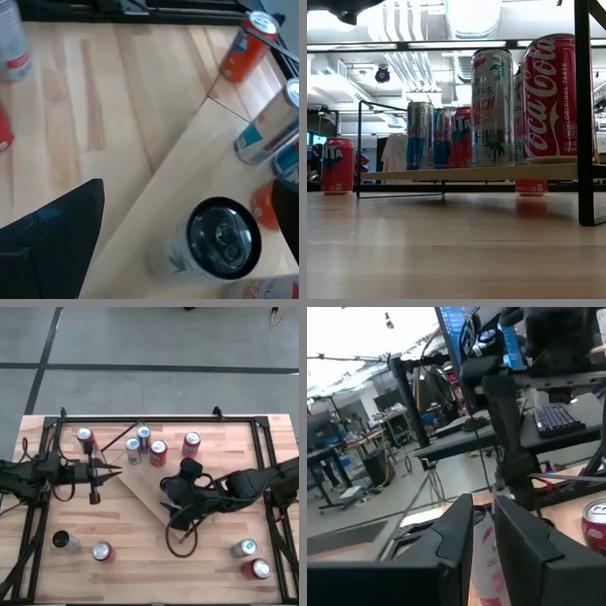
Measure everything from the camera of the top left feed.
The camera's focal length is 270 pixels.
(1) How far are the fingers' ends from the white slim can located at x=222, y=237?
Solution: approx 8.7 centimeters
